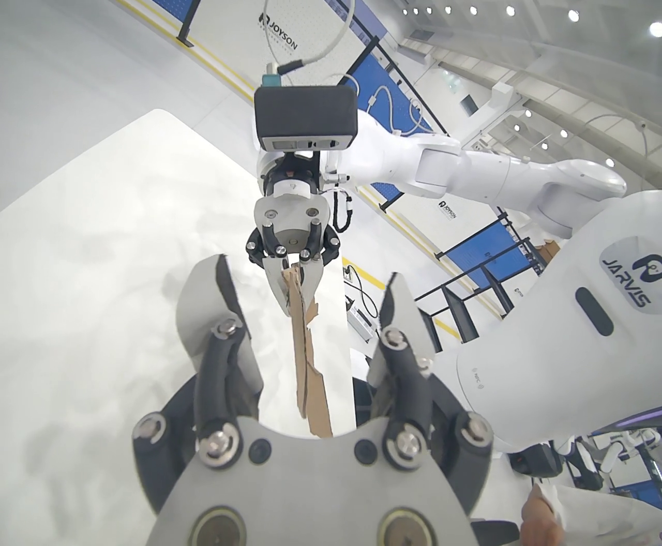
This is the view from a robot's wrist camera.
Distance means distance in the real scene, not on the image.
Euclidean the point at (436, 285)–the point at (193, 213)	327.9 centimetres
range the point at (187, 274) to the point at (277, 318)	17.4 centimetres
3D distance between the point at (510, 234) and the point at (570, 166)	361.2 centimetres
